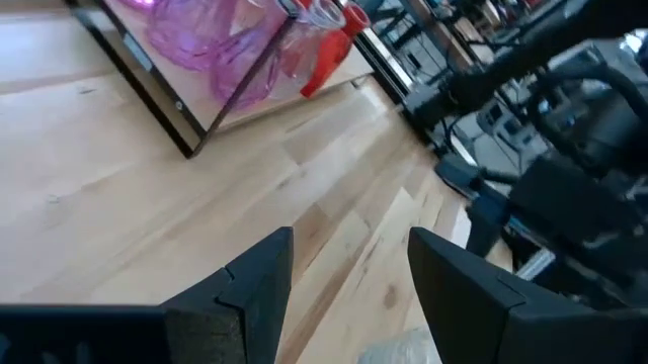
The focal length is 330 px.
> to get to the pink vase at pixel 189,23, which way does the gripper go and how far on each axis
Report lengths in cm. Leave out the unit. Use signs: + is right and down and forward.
-13, -9, +21
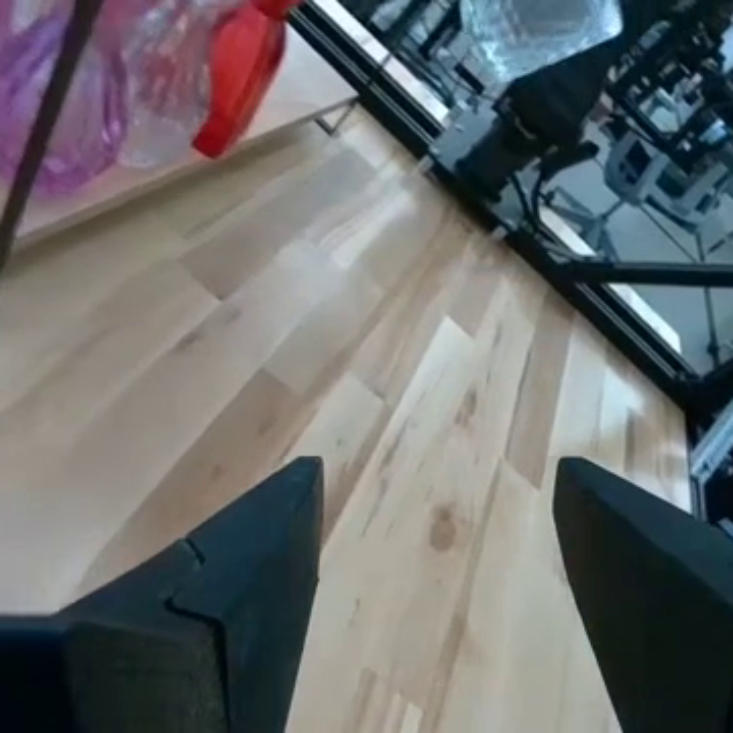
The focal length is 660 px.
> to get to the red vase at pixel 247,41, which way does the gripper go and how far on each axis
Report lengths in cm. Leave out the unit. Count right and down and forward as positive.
-9, -10, +31
